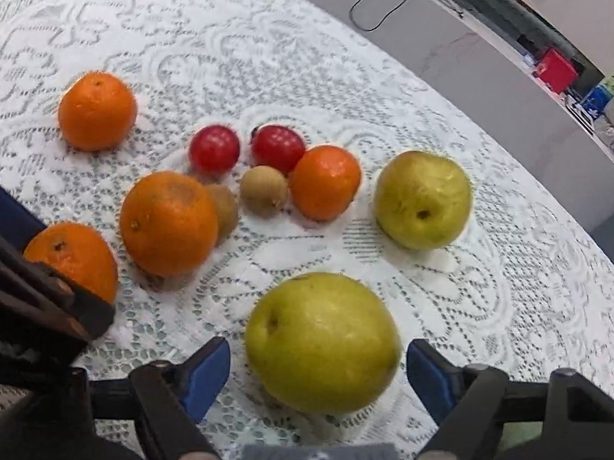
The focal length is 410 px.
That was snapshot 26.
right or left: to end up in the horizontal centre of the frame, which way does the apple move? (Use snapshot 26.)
Left
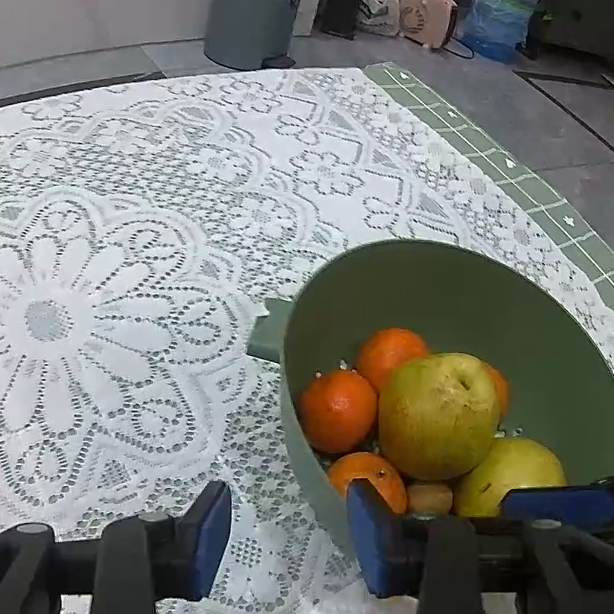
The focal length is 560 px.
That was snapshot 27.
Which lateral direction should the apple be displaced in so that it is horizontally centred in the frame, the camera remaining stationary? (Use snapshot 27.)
Left
